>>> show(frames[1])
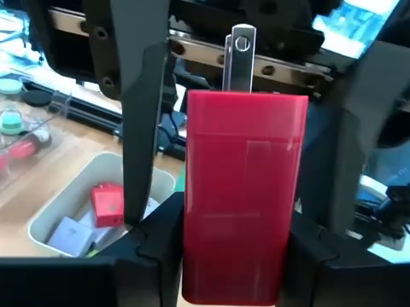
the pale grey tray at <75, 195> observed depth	403 millimeters
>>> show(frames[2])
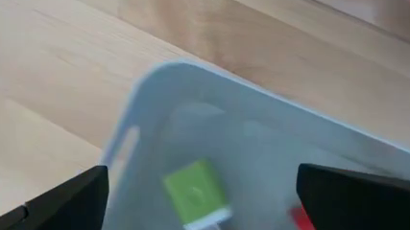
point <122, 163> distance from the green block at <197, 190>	69 millimeters
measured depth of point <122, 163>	226 millimeters
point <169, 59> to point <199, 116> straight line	48 millimeters
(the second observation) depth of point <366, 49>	222 millimeters
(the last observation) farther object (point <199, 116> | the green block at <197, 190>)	point <199, 116>
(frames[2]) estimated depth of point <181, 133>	225 millimeters
